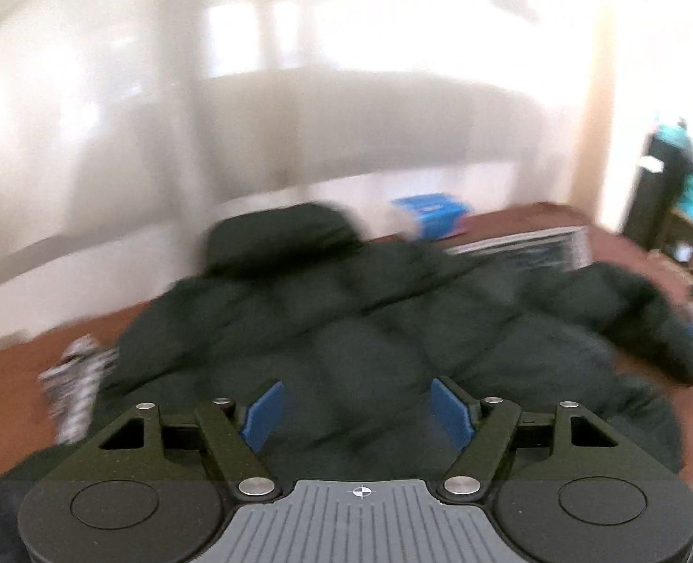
[request] In this picture, how far from the camera is the spot at [171, 129]?
A. 37.4 centimeters B. 13.2 centimeters C. 7.9 centimeters D. 22.2 centimeters
[reply] A. 37.4 centimeters
[request] How long would a straight line from the spot at [458, 70] to the spot at [504, 230] be?
A. 34.0 centimeters B. 20.2 centimeters
[reply] A. 34.0 centimeters
[request] From where this photo was taken, how far away is the spot at [458, 70]?
A. 218.7 centimeters B. 134.2 centimeters C. 82.4 centimeters D. 50.6 centimeters
[reply] D. 50.6 centimeters
[request] is the spot at [420, 141] closer than 100 centimeters to the camera
A. Yes B. No
[reply] A. Yes
